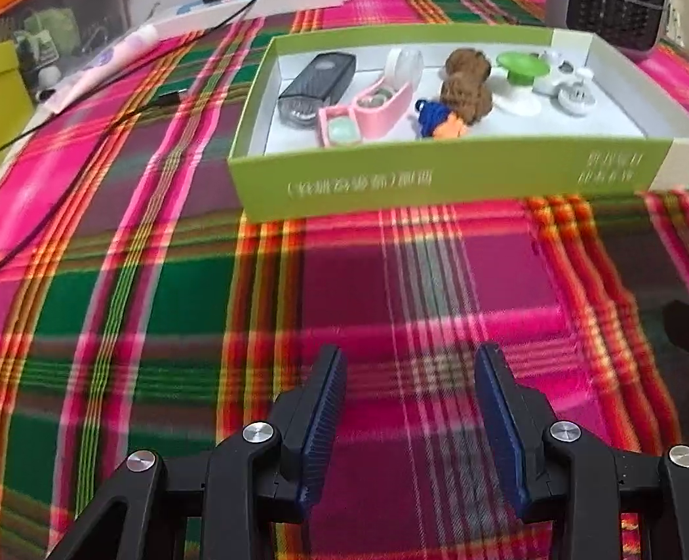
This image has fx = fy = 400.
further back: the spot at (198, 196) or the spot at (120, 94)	The spot at (120, 94)
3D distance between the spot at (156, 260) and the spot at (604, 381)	19.1cm
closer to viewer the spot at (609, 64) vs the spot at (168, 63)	The spot at (609, 64)
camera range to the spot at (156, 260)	17.4cm
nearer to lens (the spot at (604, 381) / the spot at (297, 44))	The spot at (604, 381)
